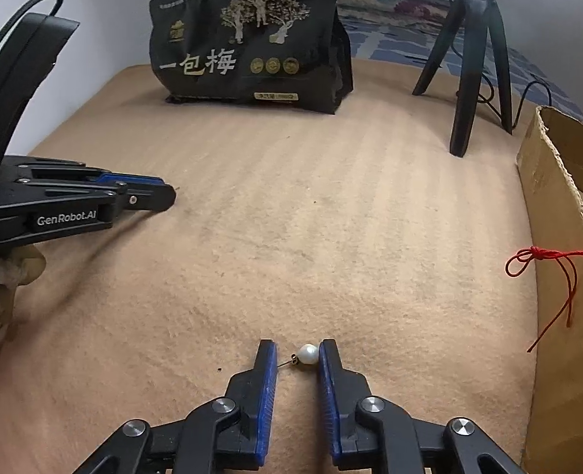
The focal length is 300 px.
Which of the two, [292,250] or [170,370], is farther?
[292,250]

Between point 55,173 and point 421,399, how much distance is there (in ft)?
0.79

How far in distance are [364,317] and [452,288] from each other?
50 mm

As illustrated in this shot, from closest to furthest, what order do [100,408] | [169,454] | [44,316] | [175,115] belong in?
[169,454], [100,408], [44,316], [175,115]

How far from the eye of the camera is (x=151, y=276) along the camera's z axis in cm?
15.4

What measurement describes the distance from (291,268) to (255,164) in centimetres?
9.9

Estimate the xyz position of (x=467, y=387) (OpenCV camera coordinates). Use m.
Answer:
(0.077, 0.063, 0.100)

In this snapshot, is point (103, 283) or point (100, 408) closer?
point (100, 408)

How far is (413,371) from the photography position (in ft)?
0.36

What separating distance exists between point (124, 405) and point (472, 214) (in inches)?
8.95

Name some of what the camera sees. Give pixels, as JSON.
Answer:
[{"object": "cardboard box", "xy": [559, 261]}]

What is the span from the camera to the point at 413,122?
0.824 feet

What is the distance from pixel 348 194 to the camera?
184 millimetres

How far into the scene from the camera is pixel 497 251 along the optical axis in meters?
0.15

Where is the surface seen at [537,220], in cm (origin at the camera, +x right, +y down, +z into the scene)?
(15.7, -1.6, 14.1)

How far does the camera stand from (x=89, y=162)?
0.858 feet

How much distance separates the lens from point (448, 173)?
0.20 m

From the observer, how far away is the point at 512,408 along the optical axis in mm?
88
